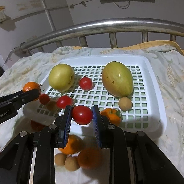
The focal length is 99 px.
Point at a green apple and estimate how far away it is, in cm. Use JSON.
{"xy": [61, 77], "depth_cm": 22.6}
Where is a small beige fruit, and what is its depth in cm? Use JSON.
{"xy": [125, 103], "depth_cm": 16.5}
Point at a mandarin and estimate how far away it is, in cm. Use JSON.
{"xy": [111, 116], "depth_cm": 14.7}
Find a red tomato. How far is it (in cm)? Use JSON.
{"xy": [82, 115], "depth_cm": 10.4}
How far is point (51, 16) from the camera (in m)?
0.905
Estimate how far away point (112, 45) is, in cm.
39.3
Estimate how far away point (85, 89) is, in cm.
24.3
